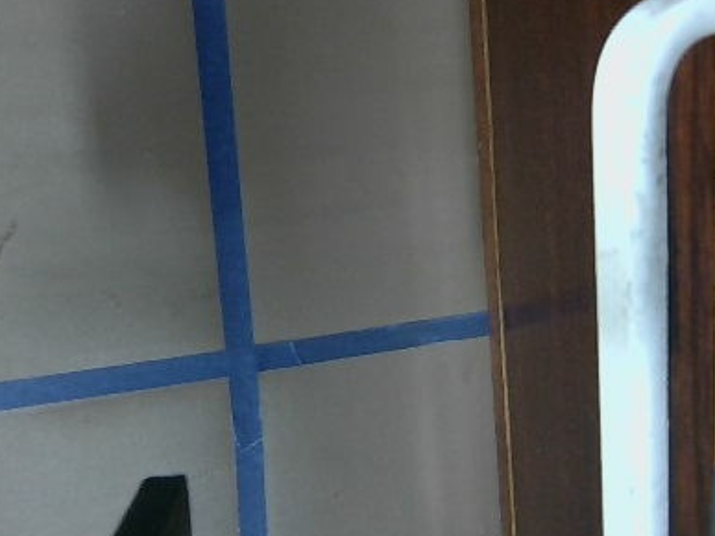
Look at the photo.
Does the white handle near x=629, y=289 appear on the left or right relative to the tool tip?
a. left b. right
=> b.
